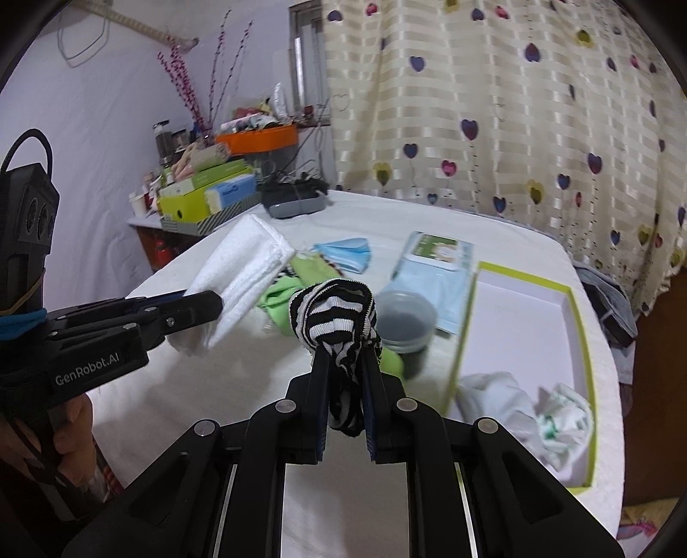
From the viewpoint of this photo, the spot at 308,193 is 57.1 cm away.
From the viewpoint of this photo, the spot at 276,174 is 55.1 cm away.
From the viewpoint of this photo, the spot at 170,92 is 76.2 cm away.
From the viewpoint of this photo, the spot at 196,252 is 47.7 cm away.
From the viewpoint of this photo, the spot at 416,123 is 61.1 cm away.
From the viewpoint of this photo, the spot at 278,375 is 24.9 cm away.
